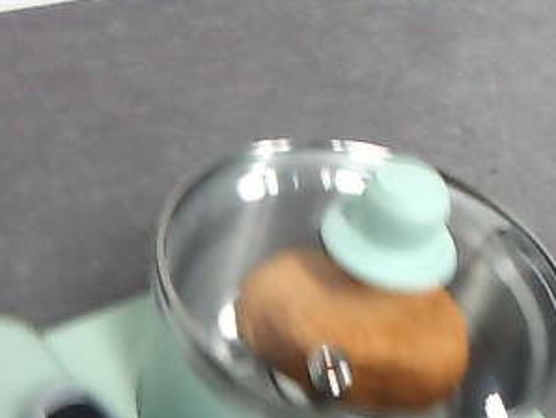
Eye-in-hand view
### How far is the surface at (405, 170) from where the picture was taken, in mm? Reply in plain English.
296 millimeters from the camera.

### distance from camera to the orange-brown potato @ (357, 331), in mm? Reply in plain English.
About 299 millimeters from the camera.

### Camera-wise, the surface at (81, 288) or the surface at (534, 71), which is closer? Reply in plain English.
Pretty sure it's the surface at (81, 288).

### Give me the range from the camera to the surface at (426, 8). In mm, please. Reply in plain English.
792 millimeters.

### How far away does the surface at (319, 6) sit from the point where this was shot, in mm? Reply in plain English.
Depth: 753 millimeters.

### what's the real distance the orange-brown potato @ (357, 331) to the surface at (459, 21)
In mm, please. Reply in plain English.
roughly 552 millimeters

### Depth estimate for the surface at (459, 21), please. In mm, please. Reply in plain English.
Estimated at 787 millimeters.

